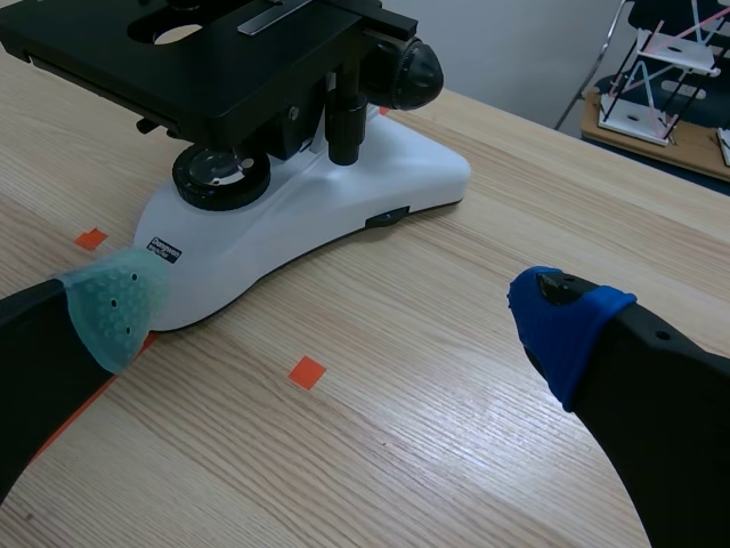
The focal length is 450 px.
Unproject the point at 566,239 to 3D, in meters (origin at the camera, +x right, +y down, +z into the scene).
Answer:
(0.179, -0.030, 0.409)

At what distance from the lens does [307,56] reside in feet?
0.685

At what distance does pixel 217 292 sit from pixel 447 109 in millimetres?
355

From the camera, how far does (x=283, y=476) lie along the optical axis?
26.7cm

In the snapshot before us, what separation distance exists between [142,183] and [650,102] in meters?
1.121

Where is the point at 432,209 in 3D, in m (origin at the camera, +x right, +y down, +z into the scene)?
(0.056, -0.057, 0.413)

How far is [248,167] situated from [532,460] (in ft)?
0.886

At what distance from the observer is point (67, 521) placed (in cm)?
24.3

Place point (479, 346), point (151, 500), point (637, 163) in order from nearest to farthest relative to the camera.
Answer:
point (151, 500), point (479, 346), point (637, 163)

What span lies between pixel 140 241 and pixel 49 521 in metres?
0.168

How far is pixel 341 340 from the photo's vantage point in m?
0.326

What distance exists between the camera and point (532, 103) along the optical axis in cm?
133.2

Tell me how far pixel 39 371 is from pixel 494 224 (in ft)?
1.241

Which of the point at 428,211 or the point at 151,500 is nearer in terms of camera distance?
the point at 151,500

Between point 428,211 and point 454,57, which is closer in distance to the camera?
point 428,211

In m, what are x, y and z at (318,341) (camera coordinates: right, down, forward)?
(-0.039, 0.051, 0.324)

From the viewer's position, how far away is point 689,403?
6.7 cm

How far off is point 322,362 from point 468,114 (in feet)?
1.143

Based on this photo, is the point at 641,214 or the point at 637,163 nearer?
the point at 641,214

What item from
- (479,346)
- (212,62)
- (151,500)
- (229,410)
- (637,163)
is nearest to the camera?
(212,62)

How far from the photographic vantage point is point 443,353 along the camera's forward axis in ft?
1.075

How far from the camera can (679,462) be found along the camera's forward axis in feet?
0.229

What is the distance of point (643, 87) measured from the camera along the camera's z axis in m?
1.050
